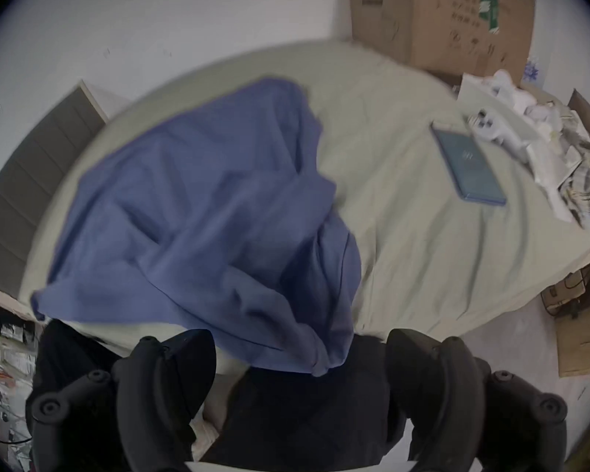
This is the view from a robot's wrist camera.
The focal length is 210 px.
Depth reading at the point at column 269, row 162, in inches? Return JSON.
=> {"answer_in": 8.4}
Depth reading at the point at column 389, row 191, in inches? Return JSON.
=> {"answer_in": 7.4}
Depth reading at the point at column 136, row 217, in inches? Return JSON.
=> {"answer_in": 8.0}
Depth reading at the point at column 420, row 98, in inches? Return JSON.
=> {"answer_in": 11.0}
Depth reading at the point at column 431, row 148, in inches? Return JSON.
=> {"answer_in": 8.5}
Depth reading at the point at column 165, row 222, in inches? Return JSON.
=> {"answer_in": 7.7}
10 inches: is the point at column 367, row 200 farther than that from the camera? Return JSON.
=> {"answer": false}
